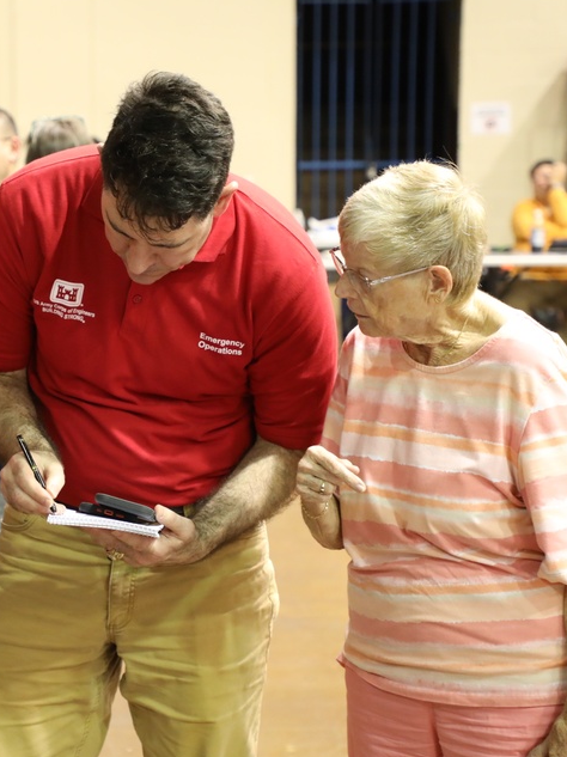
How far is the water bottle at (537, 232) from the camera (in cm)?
1057.0
